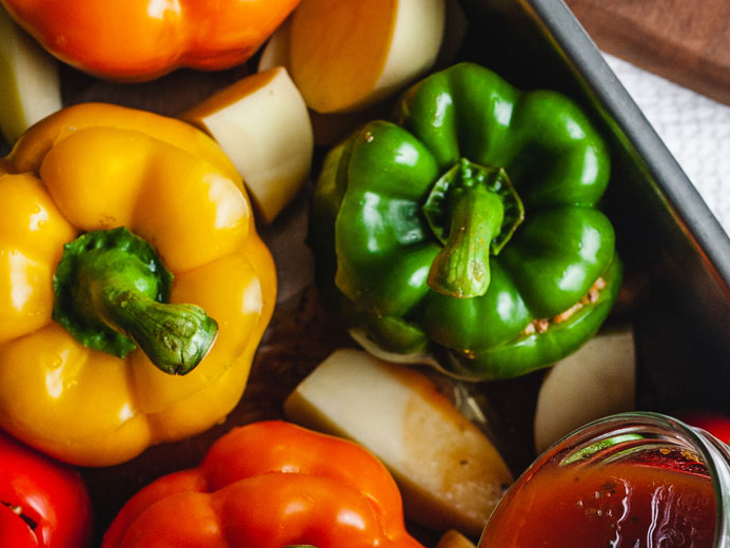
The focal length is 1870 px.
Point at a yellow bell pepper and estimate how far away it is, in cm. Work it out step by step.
Pixel: (101, 282)
Opposite edges: (94, 465), (107, 103)
Apparent span = √((107 − 94)² + (465 − 103)²) = 362 px
Actual span ≈ 8.8 cm
Distance from the camera = focal length × actual span / apparent span = 1870 × 8.8 / 362 = 45.5 cm
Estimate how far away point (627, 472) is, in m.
0.425
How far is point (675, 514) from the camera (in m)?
0.412
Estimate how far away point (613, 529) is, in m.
0.419
